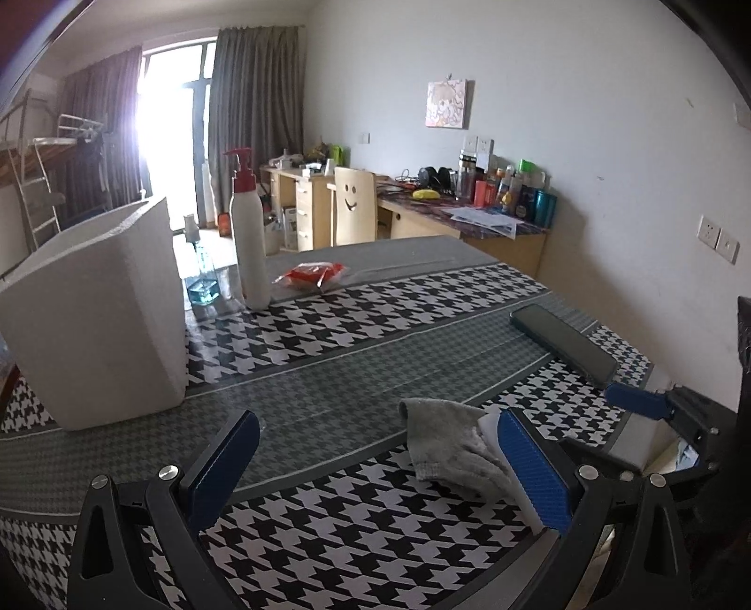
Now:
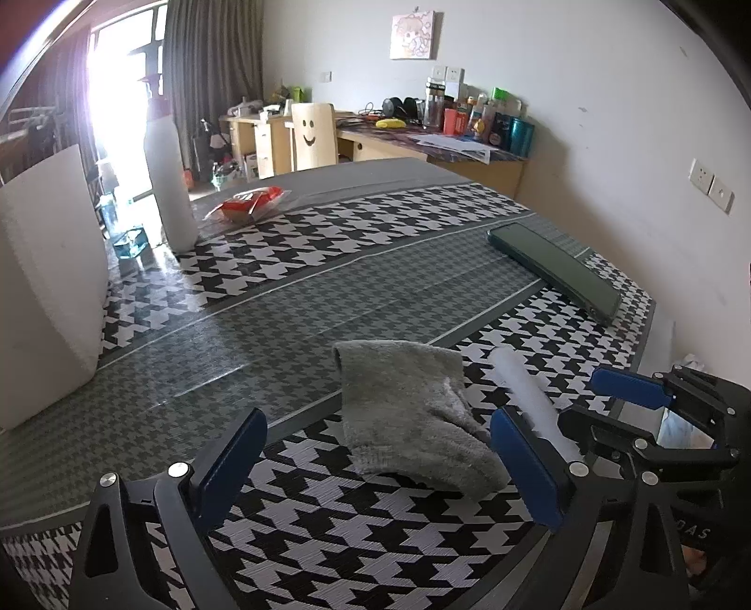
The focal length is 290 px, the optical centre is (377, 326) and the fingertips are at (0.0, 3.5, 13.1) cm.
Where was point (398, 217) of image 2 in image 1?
[438, 298]
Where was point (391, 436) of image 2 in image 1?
[439, 457]
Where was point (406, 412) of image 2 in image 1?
[447, 445]
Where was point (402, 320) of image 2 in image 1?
[443, 385]
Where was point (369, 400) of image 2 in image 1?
[424, 437]
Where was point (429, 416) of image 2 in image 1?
[462, 449]
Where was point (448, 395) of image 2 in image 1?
[474, 437]
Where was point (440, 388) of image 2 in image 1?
[470, 433]
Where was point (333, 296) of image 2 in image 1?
[392, 364]
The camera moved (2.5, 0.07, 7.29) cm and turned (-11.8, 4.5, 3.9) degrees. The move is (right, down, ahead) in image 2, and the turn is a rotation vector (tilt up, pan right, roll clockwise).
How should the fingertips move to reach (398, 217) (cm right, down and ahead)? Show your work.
Match in image 1: (438, 298)
Lens distortion: too large to triangulate
Depth by eye ≈ 31.8 cm
Right of the camera ≈ 2.4 cm
Down from the camera ≈ -12.7 cm
From the fingertips = (right, down, depth) - fingertips = (2.4, -12.7, 31.8) - (0.0, 3.5, 13.1) = (2.4, -16.2, 18.7) cm
Is that point where the fingertips would close? no
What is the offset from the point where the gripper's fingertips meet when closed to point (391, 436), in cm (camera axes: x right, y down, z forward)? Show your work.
Match in image 1: (439, 457)
Lens distortion: too large to triangulate
Depth by eye ≈ 11.1 cm
Right of the camera ≈ 0.5 cm
Down from the camera ≈ 4.4 cm
From the fingertips = (right, down, depth) - fingertips = (0.5, 4.4, 11.1) - (0.0, 3.5, 13.1) = (0.5, 0.9, -2.0) cm
Is that point where the fingertips would close? yes
